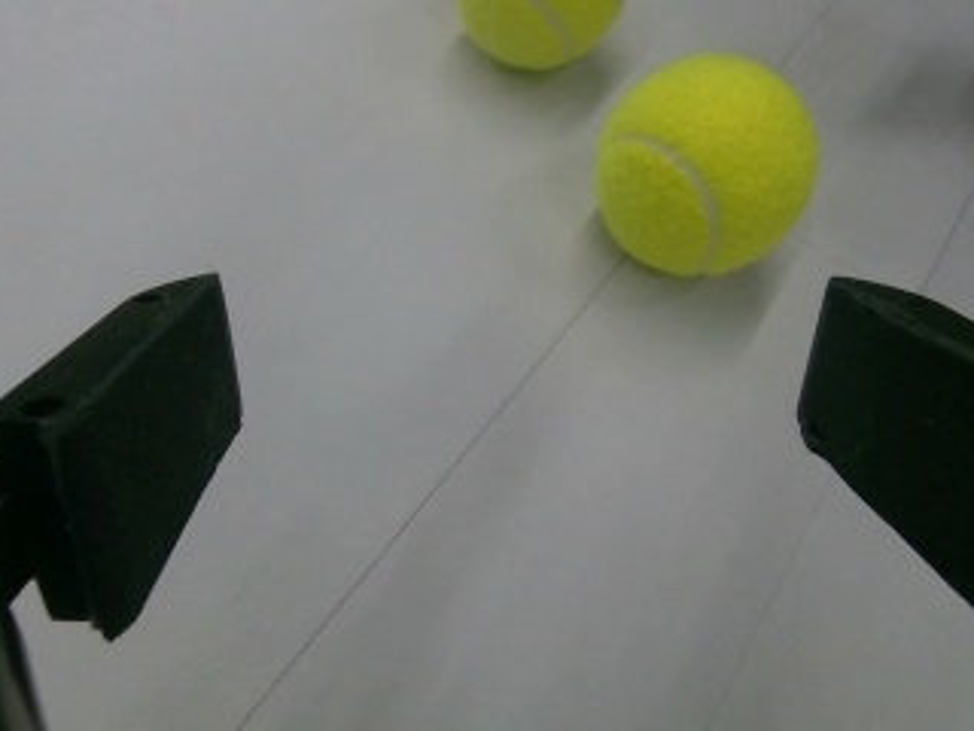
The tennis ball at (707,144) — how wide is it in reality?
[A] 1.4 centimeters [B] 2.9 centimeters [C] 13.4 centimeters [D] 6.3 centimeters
[D]

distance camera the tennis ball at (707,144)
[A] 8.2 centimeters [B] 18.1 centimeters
[B]

